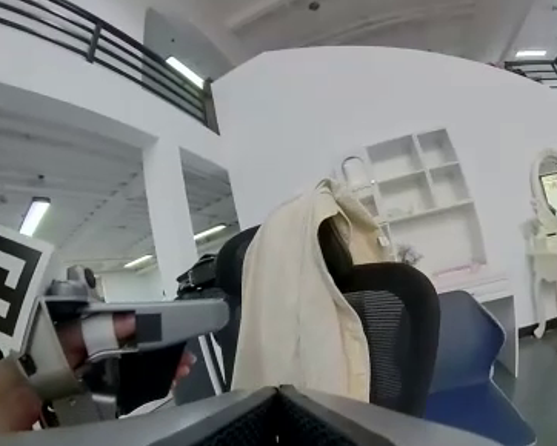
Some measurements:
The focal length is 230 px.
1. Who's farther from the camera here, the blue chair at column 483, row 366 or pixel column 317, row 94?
pixel column 317, row 94
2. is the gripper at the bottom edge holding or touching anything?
Nothing that I can see
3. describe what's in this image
An indoor space with white walls and an upper railing, where a cream cloth is draped over a black mesh-backed office chair, with a hand-held gripper device at the left and white shelving behind.
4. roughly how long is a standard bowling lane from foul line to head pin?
It's about 18 metres (60 feet) long.
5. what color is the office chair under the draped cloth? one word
Black
